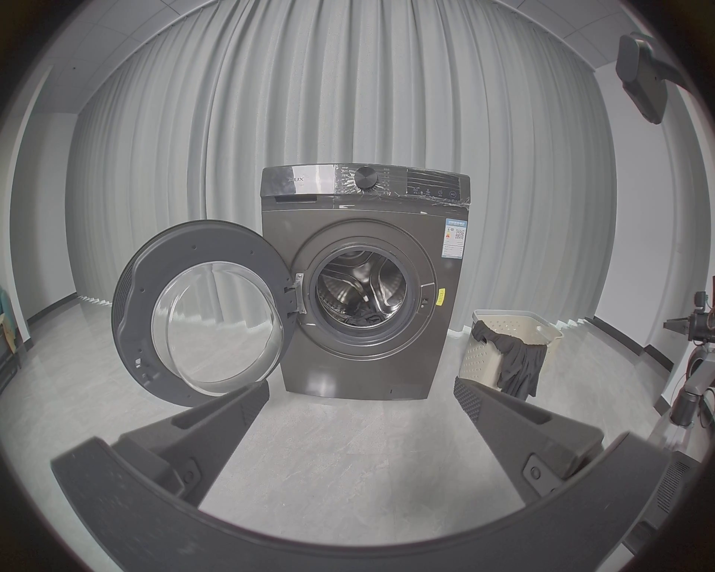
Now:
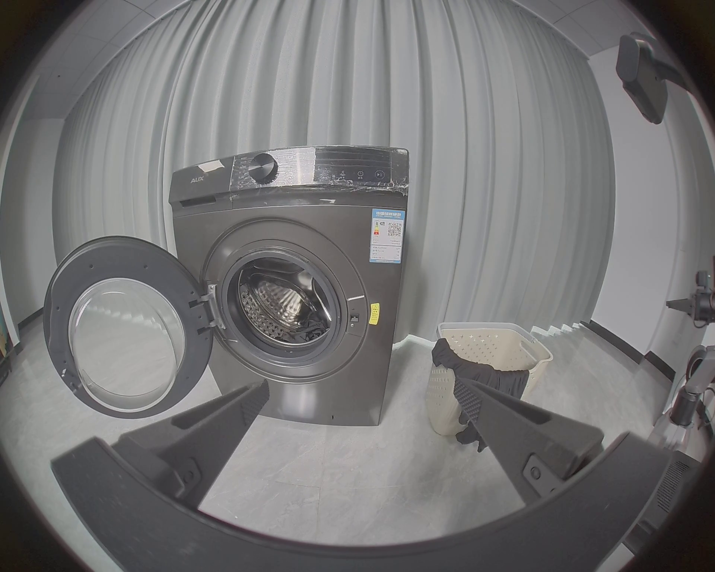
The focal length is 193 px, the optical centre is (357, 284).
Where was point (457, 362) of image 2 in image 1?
[496, 336]
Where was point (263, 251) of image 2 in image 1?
[357, 246]
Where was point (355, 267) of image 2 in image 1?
[430, 261]
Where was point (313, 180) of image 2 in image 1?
[406, 193]
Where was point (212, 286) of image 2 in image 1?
[300, 275]
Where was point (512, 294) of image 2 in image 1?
[525, 289]
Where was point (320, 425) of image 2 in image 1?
[377, 401]
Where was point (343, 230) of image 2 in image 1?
[424, 233]
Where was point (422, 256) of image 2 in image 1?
hidden
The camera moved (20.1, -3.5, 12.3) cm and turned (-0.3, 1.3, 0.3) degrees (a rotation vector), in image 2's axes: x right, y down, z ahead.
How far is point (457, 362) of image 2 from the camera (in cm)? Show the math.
In image 1: (496, 336)
Lens distortion: too large to triangulate
Estimated depth ~ 45.3 cm
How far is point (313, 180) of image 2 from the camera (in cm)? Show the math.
In image 1: (406, 193)
Lens distortion: too large to triangulate
Estimated depth ~ 34.6 cm
